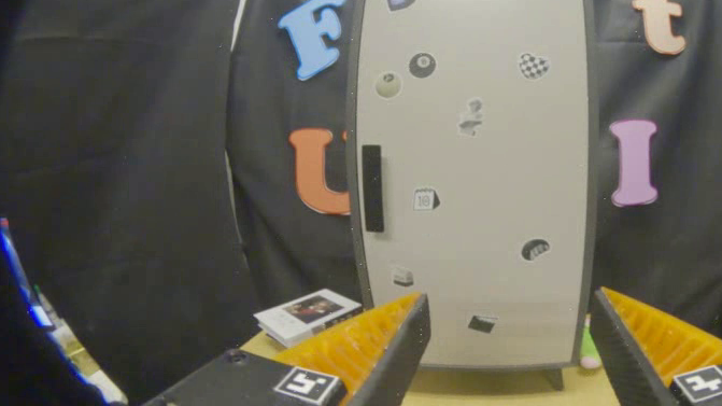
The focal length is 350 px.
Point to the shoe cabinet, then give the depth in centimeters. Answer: (475, 162), 51.9 cm
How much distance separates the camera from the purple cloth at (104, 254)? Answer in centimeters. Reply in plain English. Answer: There isn't a purple cloth in this view.
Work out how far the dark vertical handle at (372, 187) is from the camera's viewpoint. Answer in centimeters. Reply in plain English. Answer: 58.7 cm from the camera.
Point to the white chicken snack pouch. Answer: I don't see any white chicken snack pouch in this image.
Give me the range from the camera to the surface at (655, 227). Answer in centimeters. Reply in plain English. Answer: 81.5 cm from the camera.
